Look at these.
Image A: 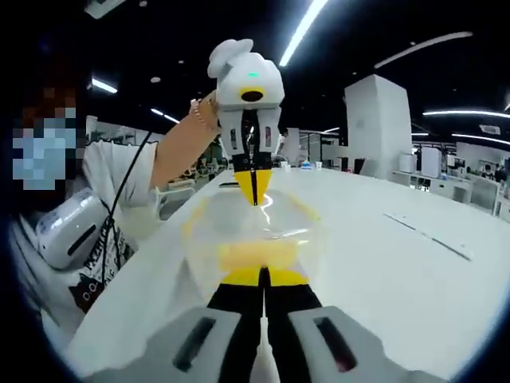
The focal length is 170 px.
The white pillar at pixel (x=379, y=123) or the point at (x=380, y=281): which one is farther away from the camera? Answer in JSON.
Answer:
{"value": "white pillar at pixel (x=379, y=123)"}
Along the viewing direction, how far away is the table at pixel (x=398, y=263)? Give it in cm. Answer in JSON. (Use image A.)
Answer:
{"value_cm": 16.8}
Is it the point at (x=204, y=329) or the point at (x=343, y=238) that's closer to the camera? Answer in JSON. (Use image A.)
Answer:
{"value": "point at (x=204, y=329)"}
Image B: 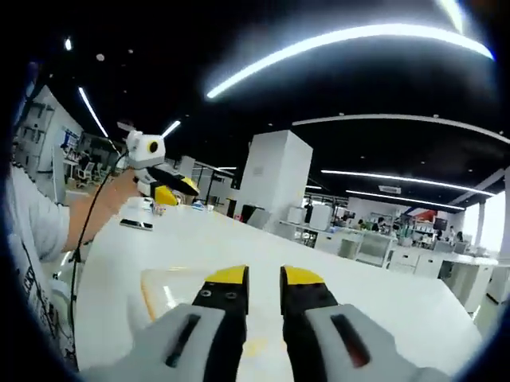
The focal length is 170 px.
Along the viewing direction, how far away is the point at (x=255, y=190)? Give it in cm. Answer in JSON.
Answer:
{"value_cm": 352.3}
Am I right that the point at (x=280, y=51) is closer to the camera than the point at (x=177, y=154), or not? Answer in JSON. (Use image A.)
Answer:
{"value": false}
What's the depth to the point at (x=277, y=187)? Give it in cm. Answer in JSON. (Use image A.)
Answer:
{"value_cm": 74.4}
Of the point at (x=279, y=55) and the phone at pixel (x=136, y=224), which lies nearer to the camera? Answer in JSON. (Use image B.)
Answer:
{"value": "phone at pixel (x=136, y=224)"}
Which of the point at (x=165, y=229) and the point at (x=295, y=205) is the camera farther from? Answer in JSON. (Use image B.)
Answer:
{"value": "point at (x=295, y=205)"}
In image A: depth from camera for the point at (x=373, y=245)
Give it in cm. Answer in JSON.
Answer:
{"value_cm": 23.0}
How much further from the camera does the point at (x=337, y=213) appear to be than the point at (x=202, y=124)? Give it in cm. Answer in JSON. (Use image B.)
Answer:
{"value_cm": 92.7}
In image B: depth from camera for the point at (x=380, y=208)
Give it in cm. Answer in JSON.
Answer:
{"value_cm": 468.7}
